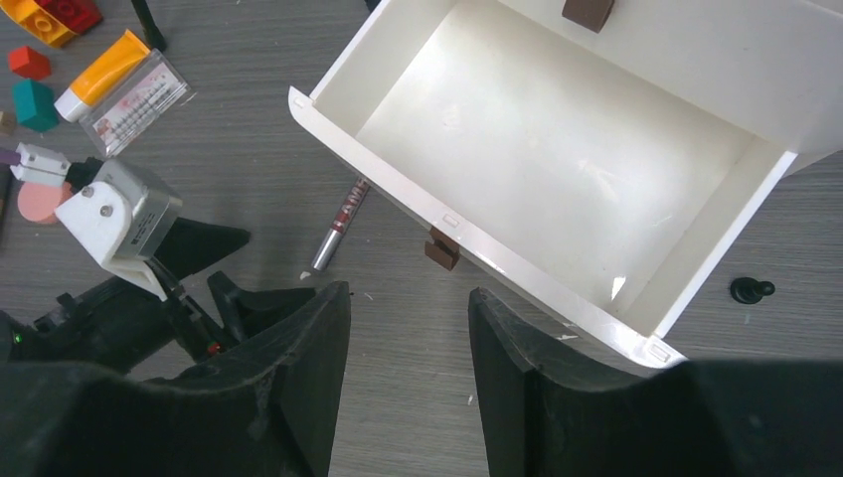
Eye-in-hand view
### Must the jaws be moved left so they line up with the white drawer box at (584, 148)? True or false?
False.

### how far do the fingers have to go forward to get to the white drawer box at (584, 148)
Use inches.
6.0in.

